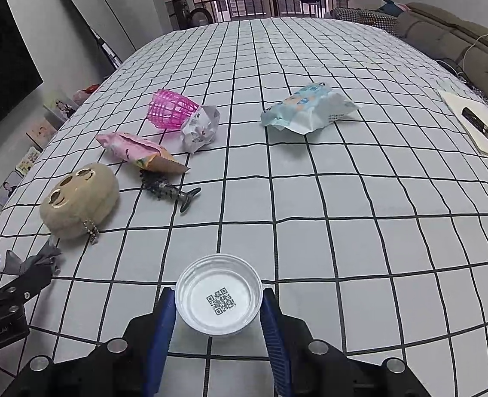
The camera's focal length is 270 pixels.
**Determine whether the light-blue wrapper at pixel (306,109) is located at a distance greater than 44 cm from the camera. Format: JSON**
{"estimate": false}

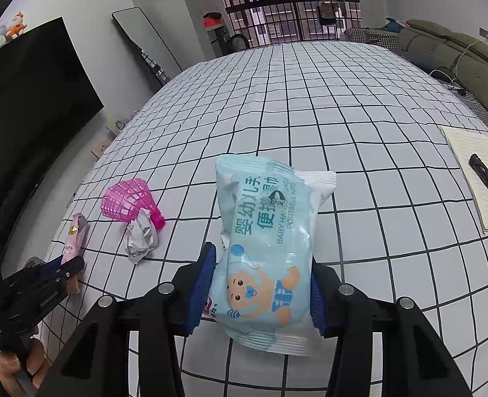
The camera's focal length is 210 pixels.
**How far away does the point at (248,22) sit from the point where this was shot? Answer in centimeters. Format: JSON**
{"estimate_cm": 267.2}

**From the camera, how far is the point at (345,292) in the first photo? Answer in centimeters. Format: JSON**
{"estimate_cm": 14.7}

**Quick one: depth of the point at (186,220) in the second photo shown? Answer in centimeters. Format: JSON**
{"estimate_cm": 20.7}

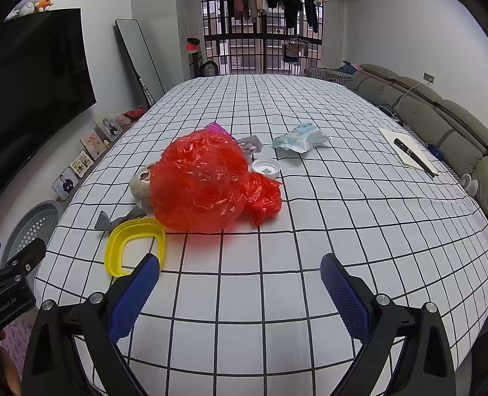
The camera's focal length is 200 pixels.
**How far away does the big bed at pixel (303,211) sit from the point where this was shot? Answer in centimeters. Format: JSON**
{"estimate_cm": 23.1}

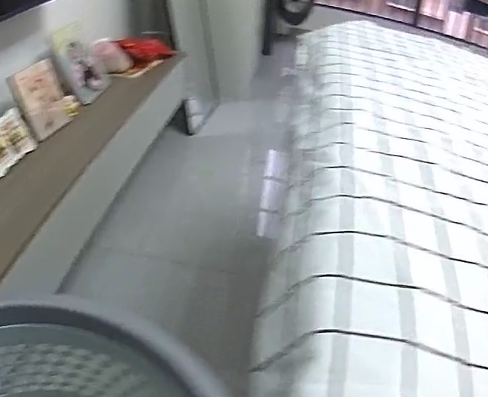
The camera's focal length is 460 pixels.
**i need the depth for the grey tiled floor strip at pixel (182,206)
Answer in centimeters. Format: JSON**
{"estimate_cm": 156.1}

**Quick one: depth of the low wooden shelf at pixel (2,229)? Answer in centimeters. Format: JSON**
{"estimate_cm": 81.4}

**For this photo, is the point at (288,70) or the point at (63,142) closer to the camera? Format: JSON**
{"estimate": "point at (63,142)"}

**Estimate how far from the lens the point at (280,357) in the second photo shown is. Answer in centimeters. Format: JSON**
{"estimate_cm": 10.8}

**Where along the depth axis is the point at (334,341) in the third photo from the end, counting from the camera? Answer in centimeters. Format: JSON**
{"estimate_cm": 10.5}

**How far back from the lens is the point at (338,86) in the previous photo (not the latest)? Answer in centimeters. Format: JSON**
{"estimate_cm": 82.2}

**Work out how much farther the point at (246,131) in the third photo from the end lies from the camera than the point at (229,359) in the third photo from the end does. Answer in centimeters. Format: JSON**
{"estimate_cm": 16.8}

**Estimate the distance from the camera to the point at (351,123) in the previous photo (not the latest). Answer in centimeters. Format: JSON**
{"estimate_cm": 44.0}

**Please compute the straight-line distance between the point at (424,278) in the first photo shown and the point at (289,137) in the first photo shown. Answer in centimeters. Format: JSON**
{"estimate_cm": 17.6}

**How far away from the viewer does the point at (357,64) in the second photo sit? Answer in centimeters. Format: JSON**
{"estimate_cm": 39.0}

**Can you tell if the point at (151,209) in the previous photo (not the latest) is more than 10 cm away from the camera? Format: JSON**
{"estimate": true}

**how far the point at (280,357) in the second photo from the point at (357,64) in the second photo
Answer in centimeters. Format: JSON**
{"estimate_cm": 58.5}

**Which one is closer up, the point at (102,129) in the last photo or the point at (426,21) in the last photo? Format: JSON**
{"estimate": "point at (102,129) in the last photo"}

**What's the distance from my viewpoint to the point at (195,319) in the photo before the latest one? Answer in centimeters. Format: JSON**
{"estimate_cm": 14.4}

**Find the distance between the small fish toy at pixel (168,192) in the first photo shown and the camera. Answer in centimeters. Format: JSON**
{"estimate_cm": 20.5}

